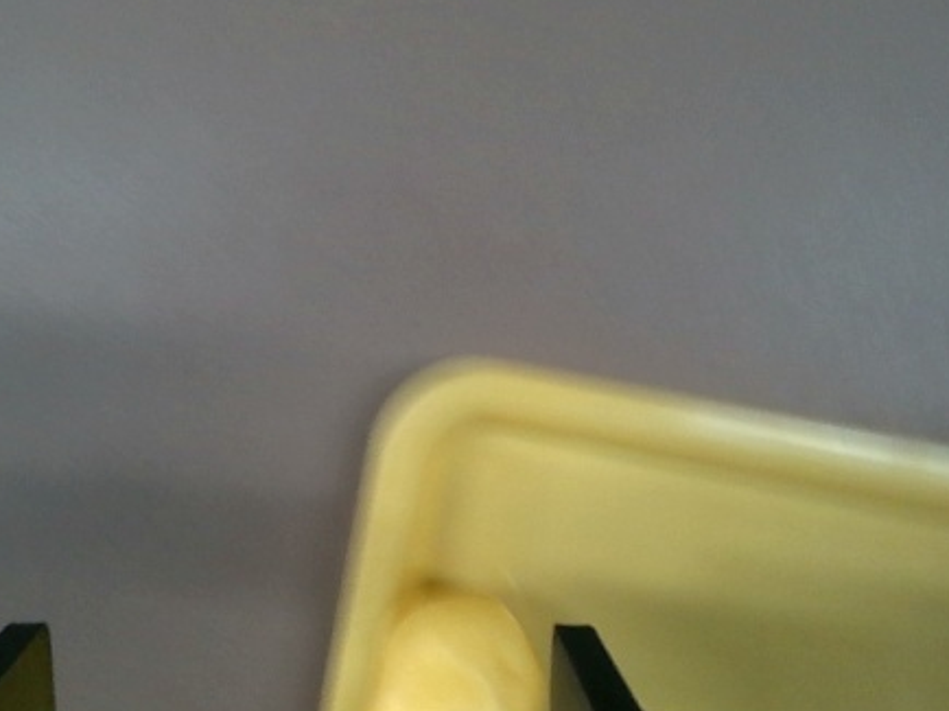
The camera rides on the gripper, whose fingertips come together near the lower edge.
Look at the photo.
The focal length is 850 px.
**Question:** Vertical offset of the yellow potato w.r.t. gripper axis, gripper frame. Answer in centimeters.
**Answer:** Down 5.9 cm

**Question:** Is the yellow potato leftward or rightward of the gripper?
**Answer:** Right

**Question:** From the fingertips, how far forward (along the gripper axis) is the yellow potato, in centimeters?
**Answer:** 10.4 cm

